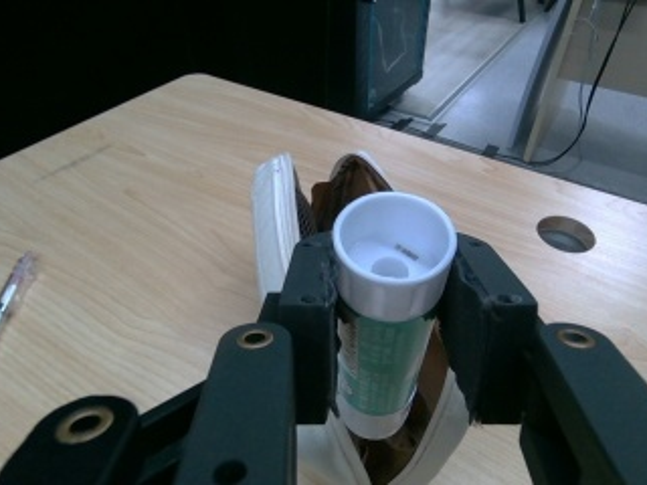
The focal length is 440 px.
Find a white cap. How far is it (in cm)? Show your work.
Pixel: (393, 229)
Opposite edges: (394, 192), (394, 320)
Size in the image = 320 - 192 = 128 px
Physical size ≈ 2.8 cm
Depth = focal length · physical size / size in the image = 440 · 2.8 / 128 = 9.6 cm
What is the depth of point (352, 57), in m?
1.516
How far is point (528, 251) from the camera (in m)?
0.373
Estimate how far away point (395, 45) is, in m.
1.738
